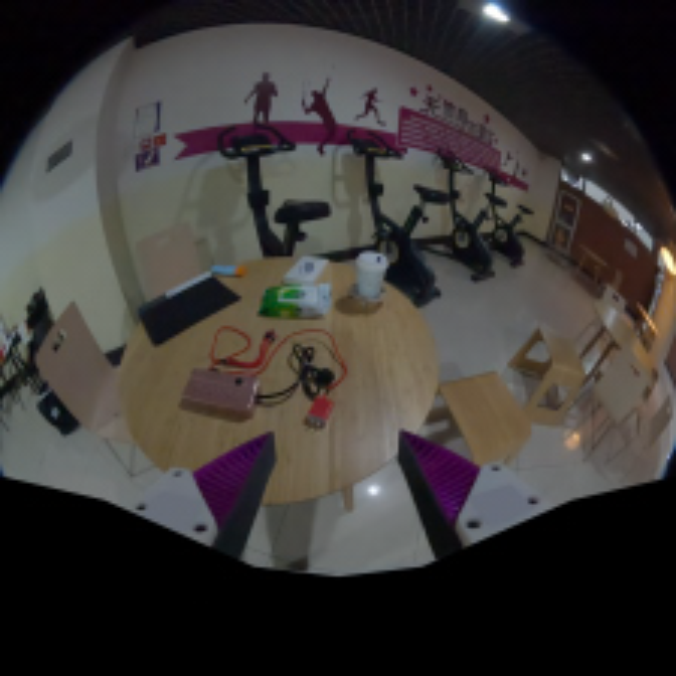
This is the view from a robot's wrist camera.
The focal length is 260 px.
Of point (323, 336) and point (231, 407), point (231, 407) is higher.
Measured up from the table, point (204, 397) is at 1.2 inches.
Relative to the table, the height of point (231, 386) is 1.2 inches.
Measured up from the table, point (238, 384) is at 1.2 inches.
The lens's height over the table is 17.7 inches.
